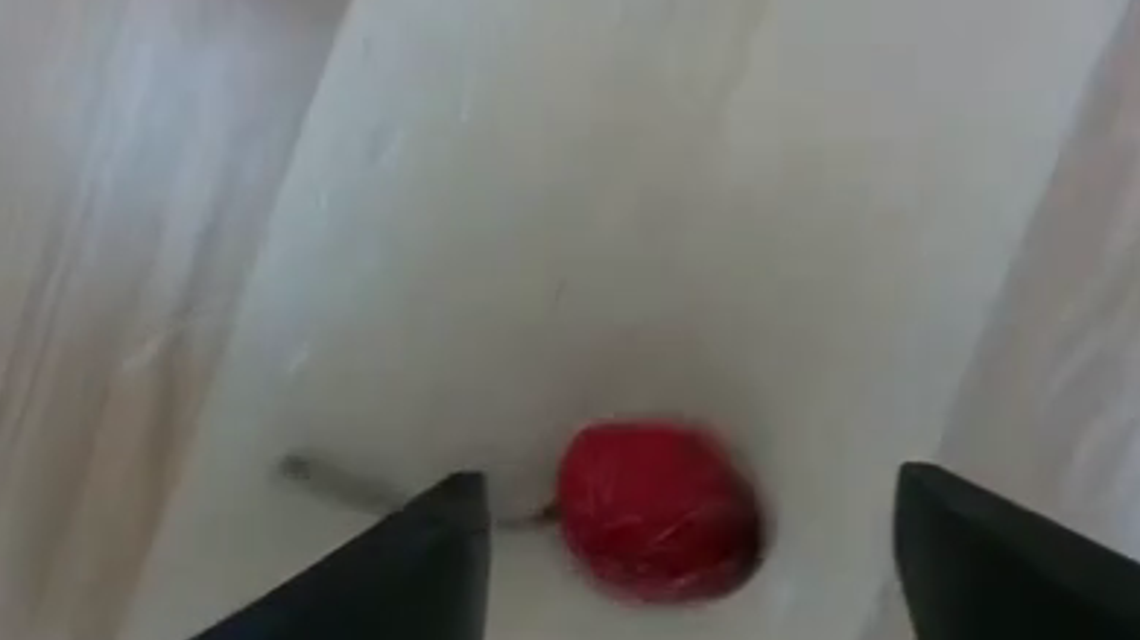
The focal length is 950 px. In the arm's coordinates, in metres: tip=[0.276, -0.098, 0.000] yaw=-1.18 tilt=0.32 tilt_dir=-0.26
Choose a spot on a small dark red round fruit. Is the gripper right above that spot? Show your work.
Small dark red round fruit: pixel (659, 507)
Going straight down, the gripper lands at: (687, 510)
Gap right in the picture ≈ -0.004 m
Gap up in the picture ≈ 0.001 m
Picture right, in the arm's axes = (cos(yaw), sin(yaw)) = (cos(-1.18), sin(-1.18)) = (0.381, -0.925)
Picture up, in the arm's axes = (-sin(yaw), cos(yaw)) = (0.925, 0.381)
Move = gap right × picture right + gap up × picture up = -0.004 × (0.381, -0.925) + 0.001 × (0.925, 0.381) = (-0.001, 0.004) m
Goal = tip + move = (0.276, -0.098) + (-0.001, 0.004) = (0.275, -0.094) m
Distance to move = √((-0.001)² + 0.004²) = 0.004 m
Lined up (within 0.02 m)? 0.004 < 0.02, so yes
